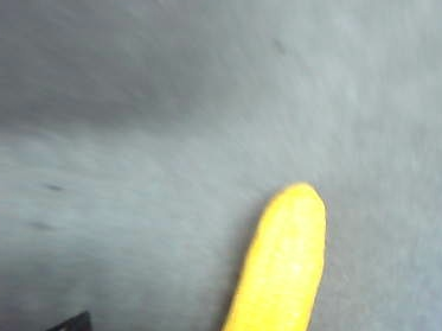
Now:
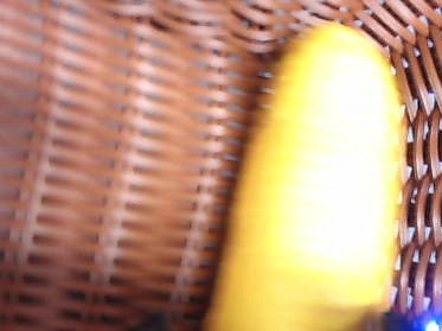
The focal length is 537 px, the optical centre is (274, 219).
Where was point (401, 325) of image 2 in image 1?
on the gripper
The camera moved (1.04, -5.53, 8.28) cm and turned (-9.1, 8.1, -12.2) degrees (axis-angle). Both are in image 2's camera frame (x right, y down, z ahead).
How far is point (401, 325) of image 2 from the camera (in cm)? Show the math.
Same point in image 1: it moves with the camera, so can't triangulate
Depth by eye ≈ 12.3 cm
